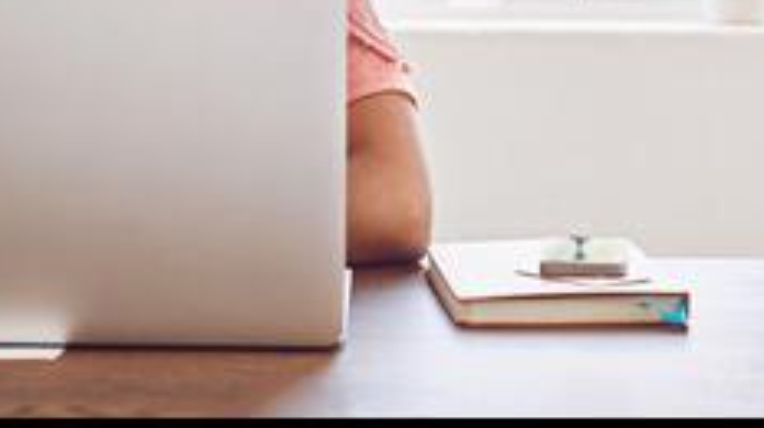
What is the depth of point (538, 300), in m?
1.088
